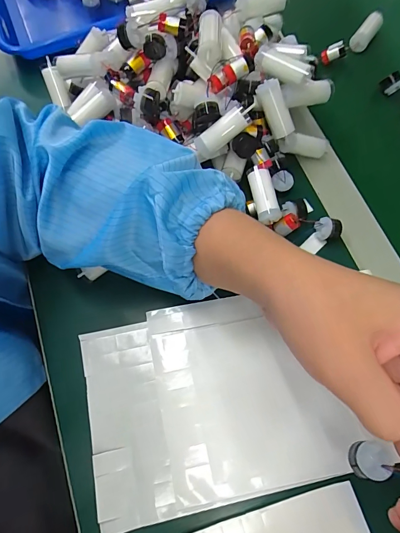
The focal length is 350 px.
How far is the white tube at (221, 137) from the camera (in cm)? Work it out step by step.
Edges: (197, 156), (247, 114)
Real size ≈ 5.8 cm
Size in pixels = √((247 − 197)² + (156 − 114)²) = 65 px
Distance from the camera = focal length × real size / size in pixels = 350 × 5.8 / 65 = 31.2 cm
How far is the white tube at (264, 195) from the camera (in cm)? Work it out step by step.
Edges: (256, 165), (271, 225)
Real size ≈ 5.6 cm
Size in pixels = √((271 − 256)² + (225 − 165)²) = 62 px
Distance from the camera = focal length × real size / size in pixels = 350 × 5.6 / 62 = 31.6 cm
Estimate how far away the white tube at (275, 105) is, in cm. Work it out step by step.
Edges: (264, 81), (284, 138)
Real size ≈ 5.7 cm
Size in pixels = √((284 − 264)² + (138 − 81)²) = 60 px
Distance from the camera = focal length × real size / size in pixels = 350 × 5.7 / 60 = 33.2 cm
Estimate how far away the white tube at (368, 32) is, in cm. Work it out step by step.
Edges: (381, 13), (352, 51)
Real size ≈ 6.0 cm
Size in pixels = √((381 − 352)² + (51 − 13)²) = 48 px
Distance from the camera = focal length × real size / size in pixels = 350 × 6.0 / 48 = 43.8 cm
